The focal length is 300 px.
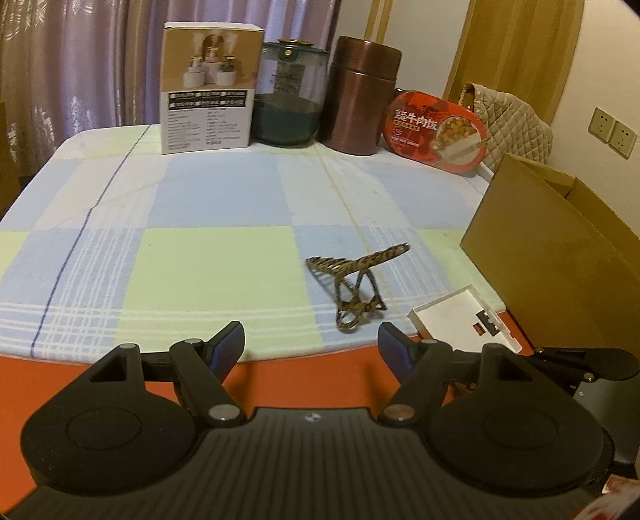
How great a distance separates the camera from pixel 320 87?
422 millimetres

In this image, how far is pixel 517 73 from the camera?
54.0 cm

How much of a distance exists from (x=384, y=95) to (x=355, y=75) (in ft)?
0.201

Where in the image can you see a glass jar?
[289,100]

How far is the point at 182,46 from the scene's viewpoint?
27.9 centimetres

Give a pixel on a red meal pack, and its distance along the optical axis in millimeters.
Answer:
(432,138), 495 millimeters

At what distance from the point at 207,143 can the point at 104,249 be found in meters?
0.229

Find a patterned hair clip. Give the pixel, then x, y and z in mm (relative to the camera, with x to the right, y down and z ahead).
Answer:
(352, 284), at (34, 25, 255)

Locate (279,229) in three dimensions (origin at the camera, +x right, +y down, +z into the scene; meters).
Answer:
(-0.033, -0.026, 0.293)

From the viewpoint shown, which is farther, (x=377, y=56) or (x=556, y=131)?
(x=556, y=131)

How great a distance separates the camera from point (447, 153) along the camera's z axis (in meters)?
0.503

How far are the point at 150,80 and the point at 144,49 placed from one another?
14.9cm

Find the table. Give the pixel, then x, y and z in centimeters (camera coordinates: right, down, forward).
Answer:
(224,256), at (-7.7, 0.1, 25.2)

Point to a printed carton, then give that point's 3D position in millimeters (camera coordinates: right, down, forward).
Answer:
(208, 92), at (-139, -217, 339)

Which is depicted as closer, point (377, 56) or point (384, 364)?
point (384, 364)

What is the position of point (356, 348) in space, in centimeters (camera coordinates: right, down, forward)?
(3.2, 6.8, 21.1)

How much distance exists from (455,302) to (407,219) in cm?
13.7

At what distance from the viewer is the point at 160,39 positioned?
85.6cm

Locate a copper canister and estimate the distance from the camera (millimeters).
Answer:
(362, 95), 421 millimeters

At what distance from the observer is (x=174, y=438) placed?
48 mm

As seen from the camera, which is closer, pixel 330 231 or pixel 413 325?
pixel 413 325

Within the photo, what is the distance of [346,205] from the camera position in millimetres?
350

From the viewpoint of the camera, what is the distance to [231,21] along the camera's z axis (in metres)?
0.905
